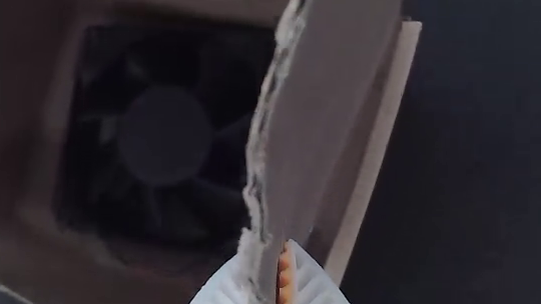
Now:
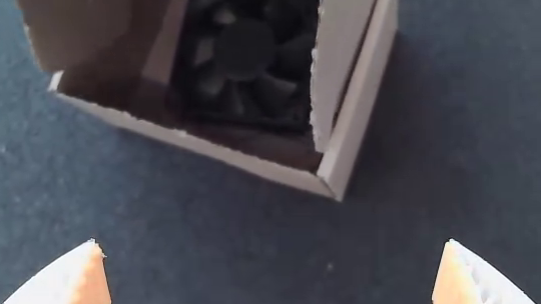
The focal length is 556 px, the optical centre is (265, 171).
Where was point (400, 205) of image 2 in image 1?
out of view
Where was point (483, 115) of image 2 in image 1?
[520, 218]
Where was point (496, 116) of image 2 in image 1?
[537, 219]
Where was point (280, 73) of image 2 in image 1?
[223, 175]
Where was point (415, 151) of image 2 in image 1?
[420, 272]
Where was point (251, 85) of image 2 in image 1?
[183, 193]
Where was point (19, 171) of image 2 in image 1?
out of view
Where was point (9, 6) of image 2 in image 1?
out of view
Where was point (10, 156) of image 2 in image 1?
out of view
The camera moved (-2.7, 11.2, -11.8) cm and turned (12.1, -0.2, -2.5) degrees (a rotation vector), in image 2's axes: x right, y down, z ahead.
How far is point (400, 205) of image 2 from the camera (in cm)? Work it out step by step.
Match in image 1: out of view, so can't triangulate
Estimated depth ≈ 34.0 cm
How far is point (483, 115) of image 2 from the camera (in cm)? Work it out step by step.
Match in image 1: (520, 218)
Lens distortion: too large to triangulate
Estimated depth ≈ 33.8 cm
